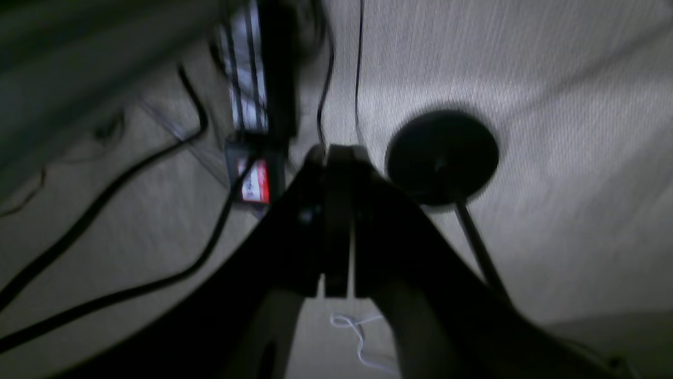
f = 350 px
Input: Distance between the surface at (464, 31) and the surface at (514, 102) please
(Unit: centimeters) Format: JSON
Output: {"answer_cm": 14.9}
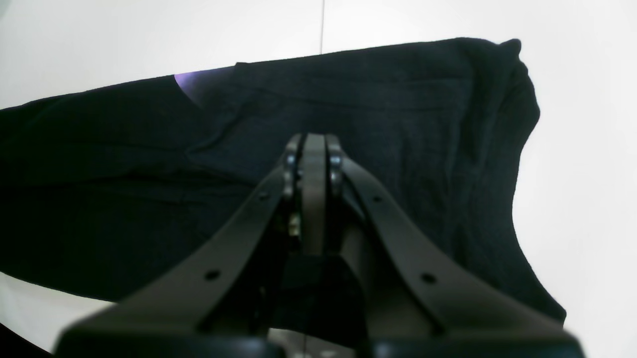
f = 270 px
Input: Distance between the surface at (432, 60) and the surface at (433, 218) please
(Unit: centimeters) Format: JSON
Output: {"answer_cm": 10.9}
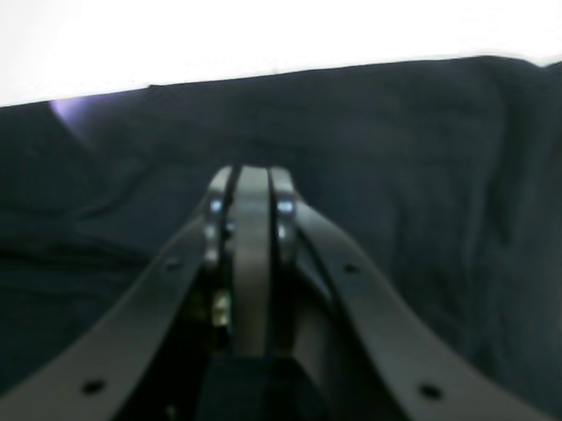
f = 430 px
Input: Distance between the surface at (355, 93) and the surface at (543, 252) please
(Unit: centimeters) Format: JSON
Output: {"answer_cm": 11.1}
